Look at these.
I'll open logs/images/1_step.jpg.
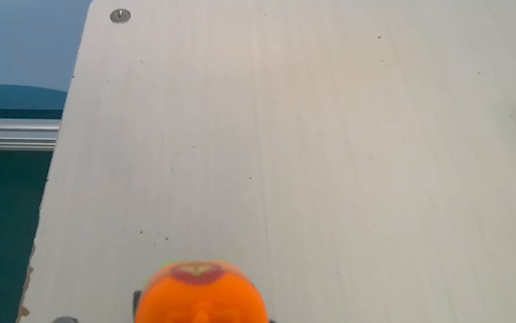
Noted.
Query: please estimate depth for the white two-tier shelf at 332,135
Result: I'd estimate 183 millimeters.
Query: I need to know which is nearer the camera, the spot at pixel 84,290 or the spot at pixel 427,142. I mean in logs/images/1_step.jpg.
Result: That would be the spot at pixel 84,290.
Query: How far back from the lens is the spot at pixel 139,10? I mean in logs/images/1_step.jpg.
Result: Its depth is about 201 millimeters.
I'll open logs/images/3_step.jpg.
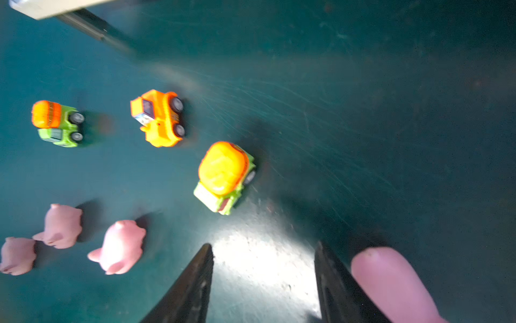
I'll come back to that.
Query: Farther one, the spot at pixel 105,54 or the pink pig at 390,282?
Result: The spot at pixel 105,54 is further.
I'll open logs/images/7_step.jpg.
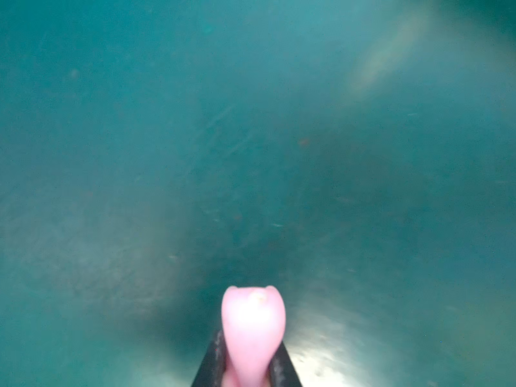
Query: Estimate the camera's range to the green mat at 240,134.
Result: The depth is 131 millimeters.
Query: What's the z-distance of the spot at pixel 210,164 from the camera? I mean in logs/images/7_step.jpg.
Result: Estimated at 127 millimeters.
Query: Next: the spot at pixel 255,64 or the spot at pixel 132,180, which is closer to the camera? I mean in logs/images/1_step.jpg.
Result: Going with the spot at pixel 132,180.
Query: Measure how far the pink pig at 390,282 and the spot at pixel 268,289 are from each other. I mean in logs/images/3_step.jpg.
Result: Just about 80 millimeters.
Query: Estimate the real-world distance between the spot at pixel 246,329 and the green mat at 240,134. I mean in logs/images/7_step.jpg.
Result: Around 96 millimeters, point to point.
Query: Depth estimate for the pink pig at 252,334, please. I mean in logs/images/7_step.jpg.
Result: Around 79 millimeters.
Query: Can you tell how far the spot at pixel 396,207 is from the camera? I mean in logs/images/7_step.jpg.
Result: I'd say 132 millimeters.
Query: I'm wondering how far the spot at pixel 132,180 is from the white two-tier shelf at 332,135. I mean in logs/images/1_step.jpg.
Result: Around 94 millimeters, point to point.
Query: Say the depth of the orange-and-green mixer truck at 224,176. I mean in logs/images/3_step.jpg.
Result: Looks like 112 millimeters.
